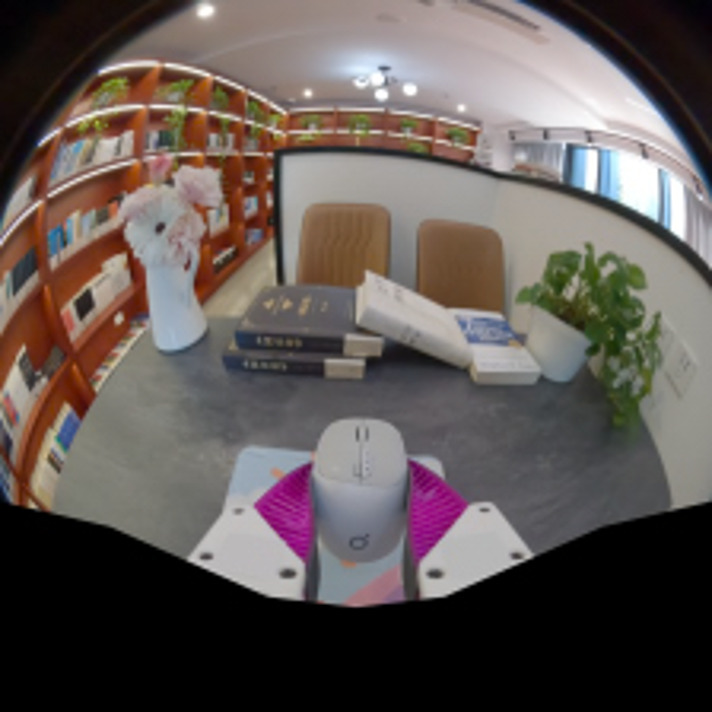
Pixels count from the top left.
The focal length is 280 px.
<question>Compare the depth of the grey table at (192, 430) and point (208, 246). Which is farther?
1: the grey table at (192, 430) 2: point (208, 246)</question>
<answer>2</answer>
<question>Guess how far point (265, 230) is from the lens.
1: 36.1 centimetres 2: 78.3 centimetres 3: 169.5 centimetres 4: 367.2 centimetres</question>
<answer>4</answer>
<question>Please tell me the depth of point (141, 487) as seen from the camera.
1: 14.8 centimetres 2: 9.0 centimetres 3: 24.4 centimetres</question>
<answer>3</answer>
